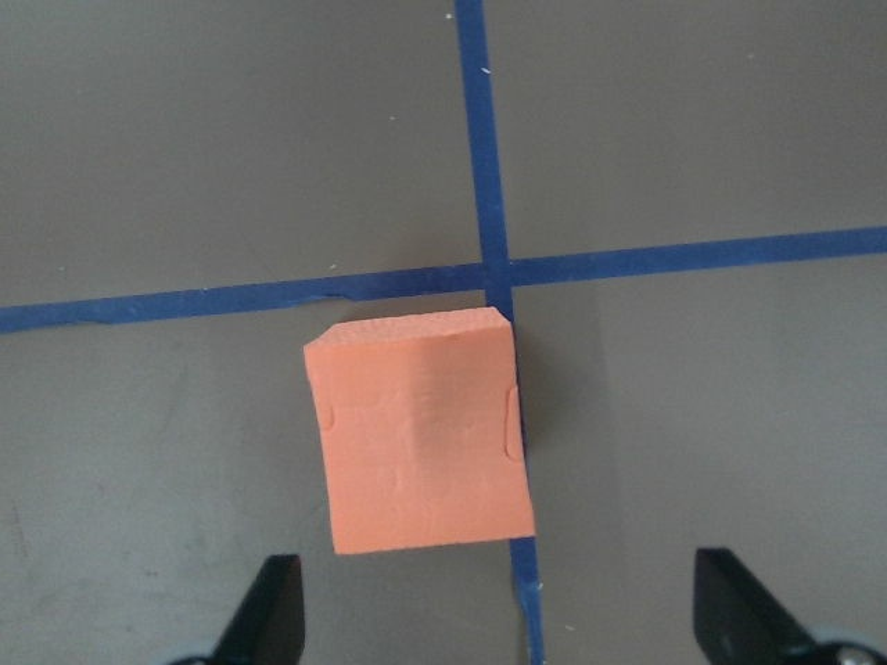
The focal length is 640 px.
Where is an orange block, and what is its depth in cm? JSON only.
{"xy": [413, 391], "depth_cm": 17.9}
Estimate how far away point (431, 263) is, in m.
0.233
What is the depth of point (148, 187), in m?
0.229
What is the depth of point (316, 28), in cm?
22.2
